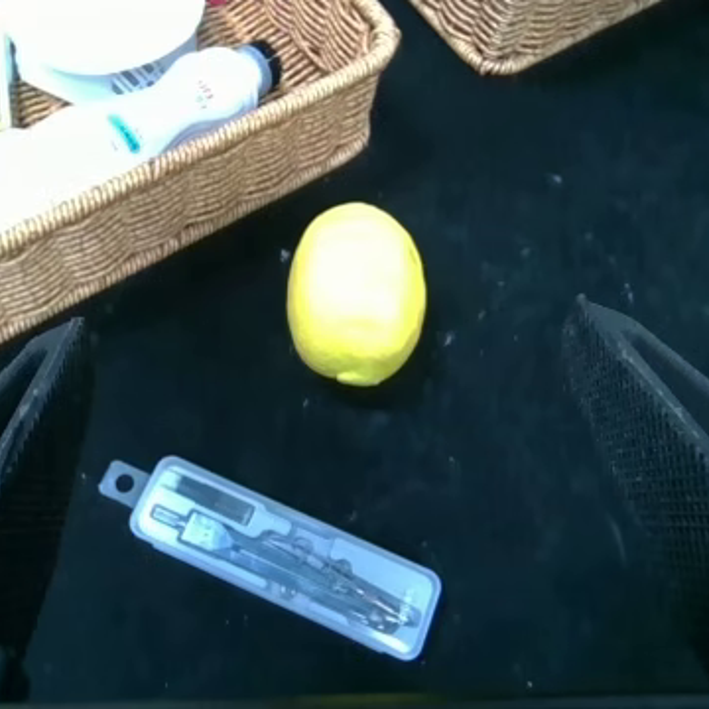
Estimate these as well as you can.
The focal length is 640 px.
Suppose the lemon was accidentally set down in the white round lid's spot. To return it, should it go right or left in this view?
Right.
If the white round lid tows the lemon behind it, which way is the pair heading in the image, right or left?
Left.
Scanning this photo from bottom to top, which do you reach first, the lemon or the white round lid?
The lemon.
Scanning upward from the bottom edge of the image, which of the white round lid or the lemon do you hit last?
The white round lid.
